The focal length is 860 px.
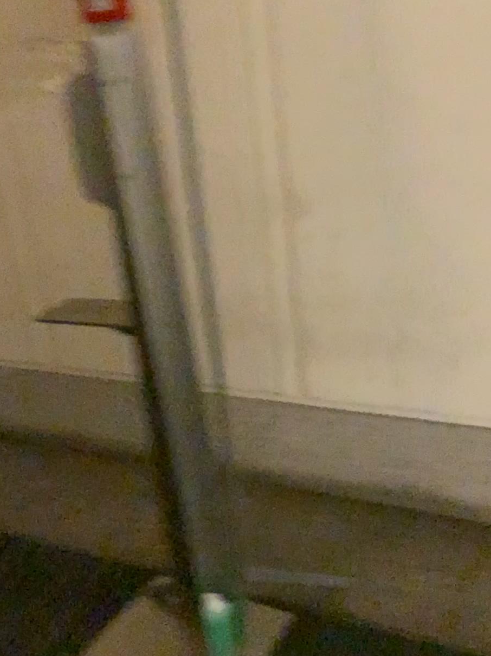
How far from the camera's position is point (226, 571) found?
180 centimetres

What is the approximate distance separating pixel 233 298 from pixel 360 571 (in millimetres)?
809

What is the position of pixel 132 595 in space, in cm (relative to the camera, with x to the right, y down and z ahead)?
(-29, 68, 218)

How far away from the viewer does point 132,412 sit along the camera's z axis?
2834mm

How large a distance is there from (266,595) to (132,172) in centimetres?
106

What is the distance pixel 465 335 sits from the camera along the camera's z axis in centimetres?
215

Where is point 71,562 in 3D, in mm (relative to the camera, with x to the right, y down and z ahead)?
(-474, 639, 2335)

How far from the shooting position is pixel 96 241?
2.61 meters

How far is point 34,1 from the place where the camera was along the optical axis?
7.85 feet

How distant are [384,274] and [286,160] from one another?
1.27ft

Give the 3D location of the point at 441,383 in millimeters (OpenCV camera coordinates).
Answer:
(507, 144, 2237)

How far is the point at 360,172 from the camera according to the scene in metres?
2.13

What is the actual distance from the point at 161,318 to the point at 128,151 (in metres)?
0.32

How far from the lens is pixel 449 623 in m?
1.97

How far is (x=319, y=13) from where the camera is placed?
2024mm

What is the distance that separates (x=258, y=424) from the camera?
259 cm

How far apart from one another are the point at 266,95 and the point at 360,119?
255 millimetres

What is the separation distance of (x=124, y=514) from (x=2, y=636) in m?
0.55
